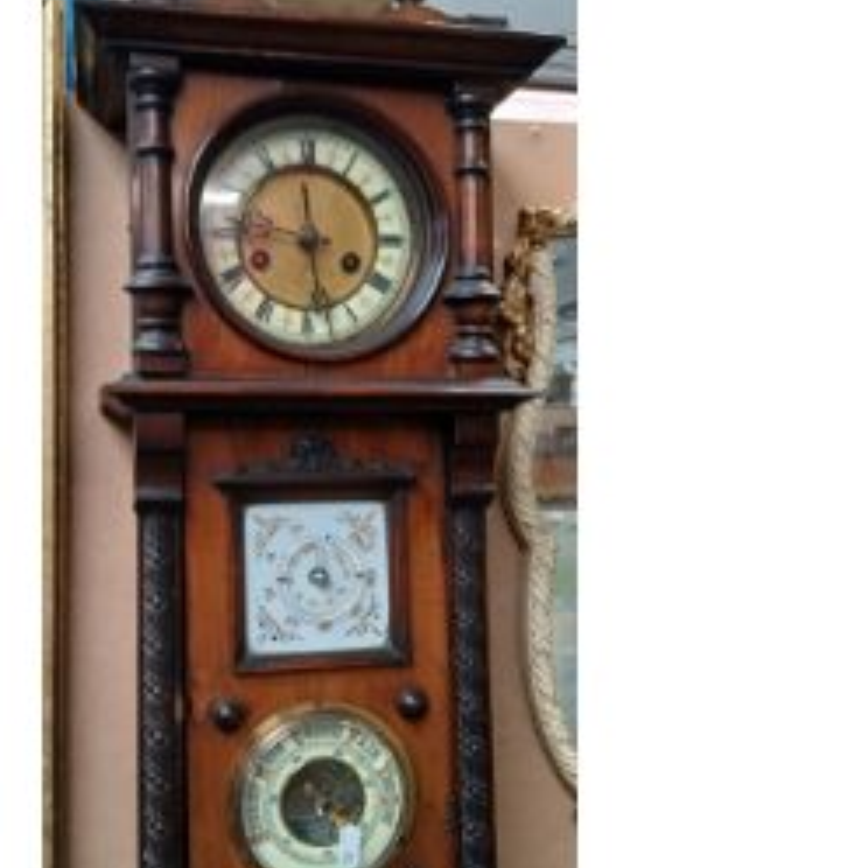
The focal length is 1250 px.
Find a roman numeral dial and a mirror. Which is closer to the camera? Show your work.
Roman numeral dial: at (313, 232), depth ≈ 81.8 cm
Mirror: at (544, 463), depth ≈ 98.9 cm
Compare the depths: 81.8 < 98.9
Closer: roman numeral dial
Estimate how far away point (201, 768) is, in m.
0.788
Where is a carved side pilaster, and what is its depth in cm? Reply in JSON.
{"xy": [159, 684], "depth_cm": 78.0}
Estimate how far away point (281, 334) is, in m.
0.811
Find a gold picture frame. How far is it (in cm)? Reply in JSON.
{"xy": [54, 456], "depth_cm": 89.9}
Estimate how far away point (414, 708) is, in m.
0.814
